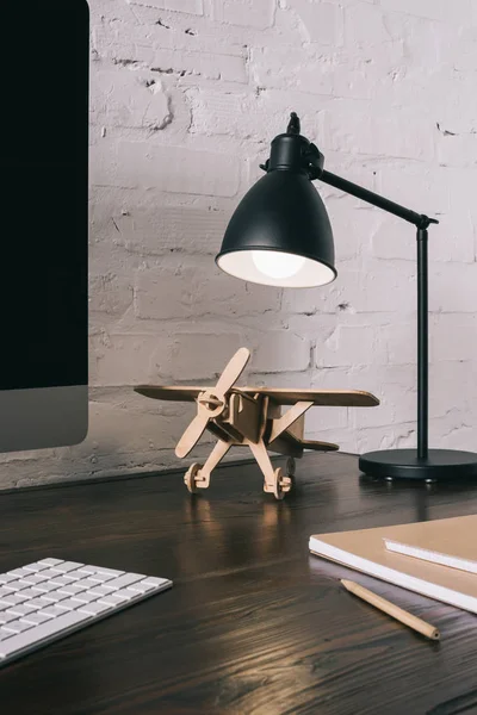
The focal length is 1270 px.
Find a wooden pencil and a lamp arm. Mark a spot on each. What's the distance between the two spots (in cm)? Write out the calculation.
Wooden pencil: at (392, 610), depth: about 104.2 cm
Lamp arm: at (376, 199), depth: about 158.9 cm
Difference across the image: about 40.9 cm
Depth difference = 158.9 - 104.2 = 54.7 cm
Straight-line distance = sqrt(difference across the image^2 + depth difference^2) = sqrt(40.9^2 + 54.7^2) = 68.3 cm
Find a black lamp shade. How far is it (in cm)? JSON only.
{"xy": [280, 234], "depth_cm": 145.8}
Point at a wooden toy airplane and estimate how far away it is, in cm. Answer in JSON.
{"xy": [252, 422], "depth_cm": 144.2}
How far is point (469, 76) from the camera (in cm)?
205.8
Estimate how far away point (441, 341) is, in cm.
201.6
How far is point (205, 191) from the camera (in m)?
1.756
